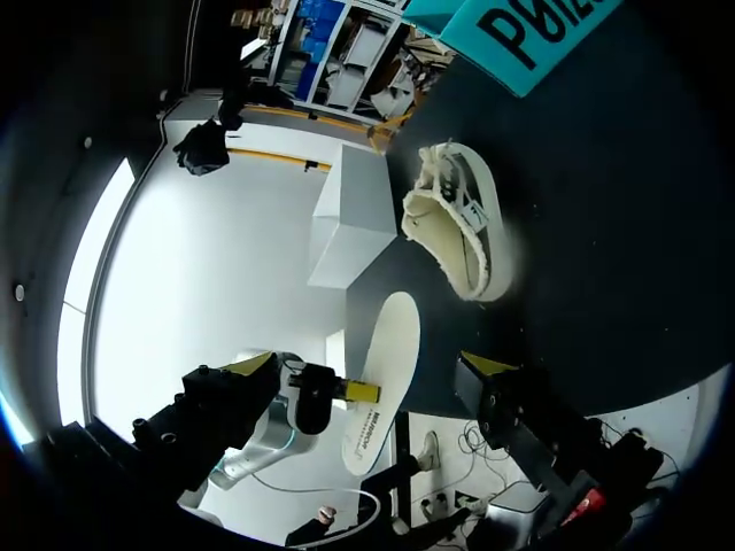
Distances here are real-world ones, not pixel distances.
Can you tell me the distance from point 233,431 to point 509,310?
29.4 centimetres

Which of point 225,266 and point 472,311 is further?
point 225,266

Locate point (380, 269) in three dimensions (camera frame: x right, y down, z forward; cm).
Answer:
(3.0, -0.9, 61.8)

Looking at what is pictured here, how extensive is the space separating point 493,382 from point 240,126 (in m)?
2.276

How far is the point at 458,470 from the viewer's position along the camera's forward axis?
3.284 feet

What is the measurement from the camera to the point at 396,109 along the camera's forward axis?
6.839 ft

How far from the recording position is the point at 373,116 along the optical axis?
221.2 cm

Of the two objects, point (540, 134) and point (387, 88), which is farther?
point (387, 88)

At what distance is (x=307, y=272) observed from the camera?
5.642 feet

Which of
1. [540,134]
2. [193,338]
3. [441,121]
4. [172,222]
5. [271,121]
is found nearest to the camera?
[540,134]

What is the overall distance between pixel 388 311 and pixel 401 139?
50.0 cm

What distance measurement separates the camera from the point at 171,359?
1.134m

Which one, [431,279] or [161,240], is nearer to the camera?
[431,279]

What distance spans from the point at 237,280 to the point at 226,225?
44.4cm

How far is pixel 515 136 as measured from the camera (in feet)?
0.833

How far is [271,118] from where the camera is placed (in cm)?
182.1

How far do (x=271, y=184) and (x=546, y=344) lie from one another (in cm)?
207.3

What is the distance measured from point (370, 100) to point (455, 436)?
3.128 m

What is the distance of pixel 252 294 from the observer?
1.515m

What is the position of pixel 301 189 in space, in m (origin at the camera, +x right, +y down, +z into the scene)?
(-0.567, -0.695, 1.910)

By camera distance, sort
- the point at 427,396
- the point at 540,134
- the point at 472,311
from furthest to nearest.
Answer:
the point at 427,396
the point at 472,311
the point at 540,134

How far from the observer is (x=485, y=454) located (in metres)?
0.892

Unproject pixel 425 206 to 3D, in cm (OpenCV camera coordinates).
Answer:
(7.5, -8.8, 30.7)
